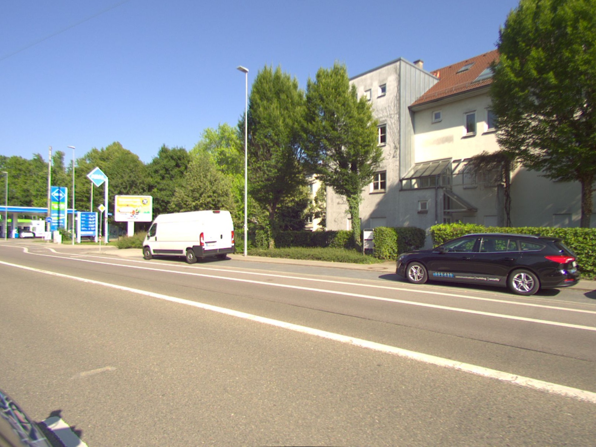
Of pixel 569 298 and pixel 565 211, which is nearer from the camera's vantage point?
pixel 569 298

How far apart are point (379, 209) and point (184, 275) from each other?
43.9 ft

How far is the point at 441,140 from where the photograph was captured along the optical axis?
69.5 ft

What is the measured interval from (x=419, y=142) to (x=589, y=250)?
12724 mm

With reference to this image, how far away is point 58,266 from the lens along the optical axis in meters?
15.8

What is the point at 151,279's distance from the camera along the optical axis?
37.3 ft

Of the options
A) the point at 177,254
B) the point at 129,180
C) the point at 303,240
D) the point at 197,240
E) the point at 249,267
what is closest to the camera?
the point at 249,267

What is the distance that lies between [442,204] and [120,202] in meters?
35.5

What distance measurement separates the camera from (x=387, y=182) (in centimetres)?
2214

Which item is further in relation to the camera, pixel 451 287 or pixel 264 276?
pixel 264 276

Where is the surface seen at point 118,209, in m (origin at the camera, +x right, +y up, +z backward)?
(-20.11, 1.54, -41.96)

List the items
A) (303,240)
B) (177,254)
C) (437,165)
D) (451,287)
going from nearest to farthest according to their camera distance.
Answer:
(451,287)
(177,254)
(437,165)
(303,240)

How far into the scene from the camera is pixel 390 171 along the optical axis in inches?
866

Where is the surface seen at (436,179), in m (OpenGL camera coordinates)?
(7.39, 2.28, -19.68)

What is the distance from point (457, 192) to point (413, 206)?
2.48m

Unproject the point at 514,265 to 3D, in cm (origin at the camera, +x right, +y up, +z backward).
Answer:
(525, -99, -890)

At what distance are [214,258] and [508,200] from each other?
48.7 feet

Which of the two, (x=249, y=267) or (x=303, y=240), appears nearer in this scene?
(x=249, y=267)

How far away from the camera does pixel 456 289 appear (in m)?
9.68

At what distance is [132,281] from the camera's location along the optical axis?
11037mm

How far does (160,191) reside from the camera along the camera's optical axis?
4487cm

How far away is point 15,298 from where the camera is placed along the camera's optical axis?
8.07 metres

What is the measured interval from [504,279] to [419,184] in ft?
47.8
